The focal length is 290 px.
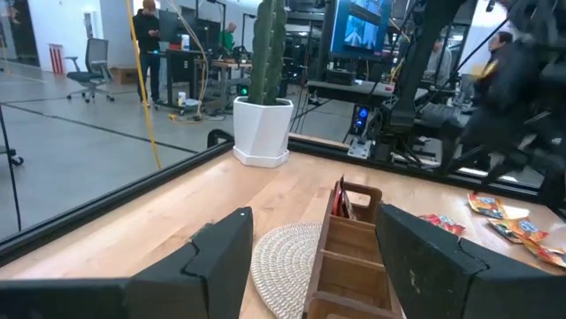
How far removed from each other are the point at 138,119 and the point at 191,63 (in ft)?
4.021

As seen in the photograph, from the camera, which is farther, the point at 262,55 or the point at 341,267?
the point at 262,55

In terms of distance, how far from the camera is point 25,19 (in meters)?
4.841

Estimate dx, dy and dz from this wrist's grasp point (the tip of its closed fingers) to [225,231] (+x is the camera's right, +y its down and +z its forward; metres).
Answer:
(-0.027, 0.001, -0.028)

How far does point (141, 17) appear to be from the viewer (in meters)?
3.617

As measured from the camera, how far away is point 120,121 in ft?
12.086

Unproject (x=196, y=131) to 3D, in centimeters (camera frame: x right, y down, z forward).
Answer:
(-112.5, -38.9, 362.9)

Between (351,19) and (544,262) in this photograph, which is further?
(351,19)

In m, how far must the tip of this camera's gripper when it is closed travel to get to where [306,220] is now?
0.352

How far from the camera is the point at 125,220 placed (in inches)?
15.64

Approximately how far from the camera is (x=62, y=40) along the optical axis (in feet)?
16.198

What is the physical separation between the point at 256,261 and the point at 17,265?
25.3 centimetres

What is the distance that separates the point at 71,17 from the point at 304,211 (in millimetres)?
6191

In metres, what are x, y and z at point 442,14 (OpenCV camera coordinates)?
(0.307, -0.288, 0.554)

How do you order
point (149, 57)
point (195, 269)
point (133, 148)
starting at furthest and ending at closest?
point (149, 57) > point (133, 148) > point (195, 269)

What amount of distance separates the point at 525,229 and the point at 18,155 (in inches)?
130.50

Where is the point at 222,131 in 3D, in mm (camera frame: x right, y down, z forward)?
(-163, -79, 741)

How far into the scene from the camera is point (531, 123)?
35.1 centimetres

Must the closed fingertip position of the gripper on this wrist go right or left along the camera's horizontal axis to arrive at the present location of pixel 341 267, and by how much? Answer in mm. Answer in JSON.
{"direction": "right", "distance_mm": 48}

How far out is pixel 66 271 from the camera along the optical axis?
0.983 feet

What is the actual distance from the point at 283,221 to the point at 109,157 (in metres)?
2.712

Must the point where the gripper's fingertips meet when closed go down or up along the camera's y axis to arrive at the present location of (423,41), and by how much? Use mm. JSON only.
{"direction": "up", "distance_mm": 266}

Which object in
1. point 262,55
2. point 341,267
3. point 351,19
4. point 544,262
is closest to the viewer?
point 341,267

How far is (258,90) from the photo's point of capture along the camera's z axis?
23.90 inches

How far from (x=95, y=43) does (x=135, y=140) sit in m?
2.452

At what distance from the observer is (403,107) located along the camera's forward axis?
2.111 feet

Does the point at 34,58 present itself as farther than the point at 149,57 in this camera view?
Yes
